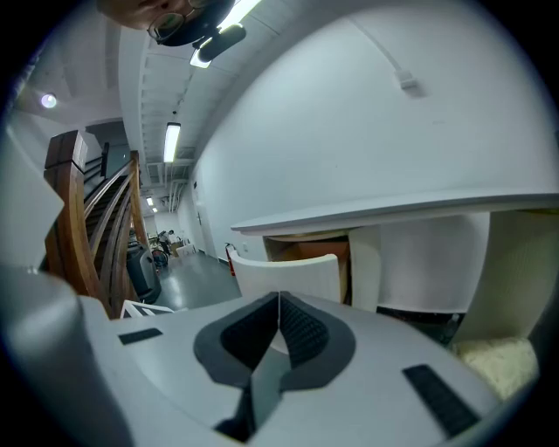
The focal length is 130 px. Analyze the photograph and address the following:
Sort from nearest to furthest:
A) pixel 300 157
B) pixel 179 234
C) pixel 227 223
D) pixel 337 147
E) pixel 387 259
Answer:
1. pixel 387 259
2. pixel 337 147
3. pixel 300 157
4. pixel 227 223
5. pixel 179 234

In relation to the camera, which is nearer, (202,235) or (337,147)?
(337,147)

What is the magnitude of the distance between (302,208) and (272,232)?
0.700m

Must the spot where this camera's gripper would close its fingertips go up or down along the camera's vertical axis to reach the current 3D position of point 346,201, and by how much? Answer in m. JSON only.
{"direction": "up", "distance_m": 0.184}

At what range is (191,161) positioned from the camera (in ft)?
8.338

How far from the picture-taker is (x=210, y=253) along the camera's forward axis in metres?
2.926

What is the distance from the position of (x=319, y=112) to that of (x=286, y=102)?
327 mm

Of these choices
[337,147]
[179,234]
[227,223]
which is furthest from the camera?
[179,234]

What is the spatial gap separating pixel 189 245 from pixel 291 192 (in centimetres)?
494.7

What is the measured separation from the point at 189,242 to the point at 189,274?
11.355 ft

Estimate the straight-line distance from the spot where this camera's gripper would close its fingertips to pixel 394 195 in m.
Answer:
0.728

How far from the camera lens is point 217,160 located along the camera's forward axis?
171.4cm

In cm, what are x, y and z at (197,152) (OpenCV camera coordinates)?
(-176.3, -153.8, 233.7)

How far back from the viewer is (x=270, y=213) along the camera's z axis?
115.4 cm

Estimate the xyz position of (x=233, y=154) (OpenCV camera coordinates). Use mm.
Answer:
(-546, -819, 1382)

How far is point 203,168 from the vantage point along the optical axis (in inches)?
86.98

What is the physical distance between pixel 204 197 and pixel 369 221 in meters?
2.783

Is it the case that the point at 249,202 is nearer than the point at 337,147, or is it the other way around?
the point at 337,147

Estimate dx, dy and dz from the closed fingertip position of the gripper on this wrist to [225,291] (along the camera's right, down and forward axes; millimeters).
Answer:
(-653, 755, 1317)

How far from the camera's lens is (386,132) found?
467 mm

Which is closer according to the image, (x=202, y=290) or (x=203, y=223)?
(x=202, y=290)

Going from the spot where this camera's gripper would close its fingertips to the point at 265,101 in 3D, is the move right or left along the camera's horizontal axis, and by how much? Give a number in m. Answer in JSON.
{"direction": "left", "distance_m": 0.130}

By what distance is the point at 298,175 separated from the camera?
88.2 centimetres

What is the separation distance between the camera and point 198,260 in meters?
2.936

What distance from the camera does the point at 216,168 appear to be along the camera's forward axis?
1.781 m

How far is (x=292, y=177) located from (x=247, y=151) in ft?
2.096

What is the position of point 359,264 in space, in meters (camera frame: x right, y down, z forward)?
(0.182, 0.094, 0.271)
